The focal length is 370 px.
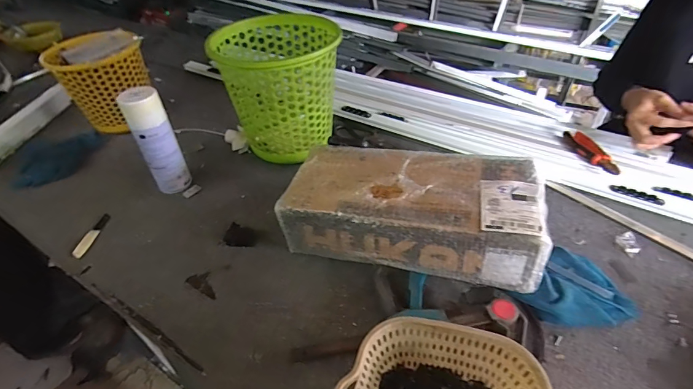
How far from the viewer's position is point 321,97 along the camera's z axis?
0.74 meters

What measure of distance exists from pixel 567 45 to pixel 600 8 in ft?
0.70

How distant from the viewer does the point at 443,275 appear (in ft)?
1.83

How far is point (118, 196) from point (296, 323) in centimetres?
49.1

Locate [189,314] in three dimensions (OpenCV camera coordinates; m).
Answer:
(-0.239, 0.183, 0.569)

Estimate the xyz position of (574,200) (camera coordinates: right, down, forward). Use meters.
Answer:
(0.434, 0.012, 0.710)

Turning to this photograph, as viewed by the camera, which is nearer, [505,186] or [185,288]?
[505,186]

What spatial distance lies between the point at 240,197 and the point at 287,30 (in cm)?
39.8

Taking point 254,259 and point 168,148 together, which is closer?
point 254,259

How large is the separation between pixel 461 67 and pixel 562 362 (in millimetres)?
1852

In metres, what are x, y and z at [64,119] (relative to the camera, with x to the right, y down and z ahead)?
(-0.828, -0.221, 1.097)

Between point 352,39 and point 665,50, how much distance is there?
1.52 m

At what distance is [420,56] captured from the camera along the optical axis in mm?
2105

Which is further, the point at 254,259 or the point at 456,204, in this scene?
the point at 254,259

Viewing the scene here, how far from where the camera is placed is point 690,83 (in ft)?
2.52

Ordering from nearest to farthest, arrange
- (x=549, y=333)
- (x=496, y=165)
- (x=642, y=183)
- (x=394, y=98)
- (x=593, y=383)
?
(x=593, y=383), (x=549, y=333), (x=496, y=165), (x=642, y=183), (x=394, y=98)

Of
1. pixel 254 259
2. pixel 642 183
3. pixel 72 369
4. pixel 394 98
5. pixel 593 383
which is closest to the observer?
pixel 593 383

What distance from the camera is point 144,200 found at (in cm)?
76.5

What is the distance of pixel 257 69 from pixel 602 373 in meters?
0.67

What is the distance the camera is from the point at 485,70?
6.561ft

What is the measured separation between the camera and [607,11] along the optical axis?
176.9 cm

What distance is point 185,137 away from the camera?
0.94 m

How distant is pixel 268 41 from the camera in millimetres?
854
